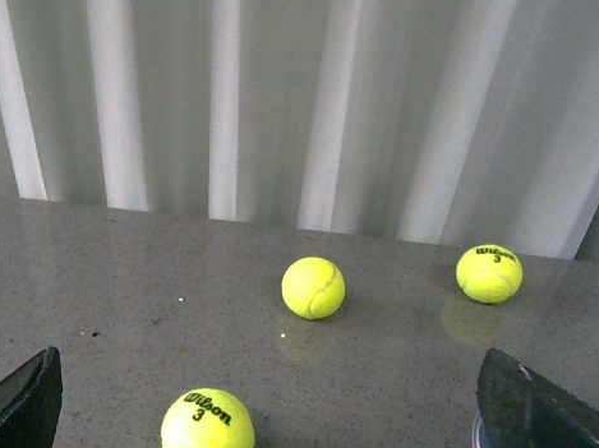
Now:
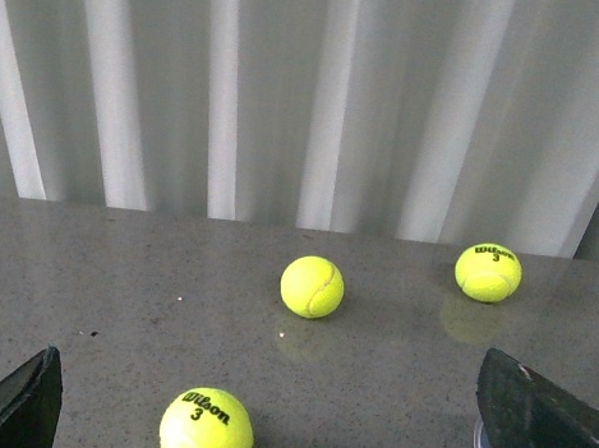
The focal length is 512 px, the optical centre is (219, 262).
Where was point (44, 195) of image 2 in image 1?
[45, 196]
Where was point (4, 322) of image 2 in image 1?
[5, 322]
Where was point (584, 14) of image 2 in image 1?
[585, 16]
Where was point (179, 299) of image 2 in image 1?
[180, 300]
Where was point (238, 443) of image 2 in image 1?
[239, 444]
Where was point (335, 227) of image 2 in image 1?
[336, 228]
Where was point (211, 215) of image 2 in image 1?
[212, 215]
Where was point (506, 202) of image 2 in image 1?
[507, 203]
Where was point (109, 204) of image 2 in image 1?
[110, 205]
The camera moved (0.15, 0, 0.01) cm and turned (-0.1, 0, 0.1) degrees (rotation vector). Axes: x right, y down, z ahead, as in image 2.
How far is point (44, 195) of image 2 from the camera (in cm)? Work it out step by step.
In image 1: (45, 196)
Lens distortion: small
With the camera's turn undone = (45, 196) rotated by (0.1, 0, -0.1) degrees = (45, 195)
Shift in x = 45 - 44 = 1 px, too small to triangulate
Estimated depth ≈ 78.9 cm
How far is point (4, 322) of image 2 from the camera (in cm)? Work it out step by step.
In image 1: (5, 322)
Lens distortion: small
With the camera's turn undone = (5, 322) rotated by (0.1, 0, -0.1) degrees = (5, 321)
Shift in x = 5 - 4 = 1 px, too small to triangulate
Estimated depth ≈ 53.0 cm
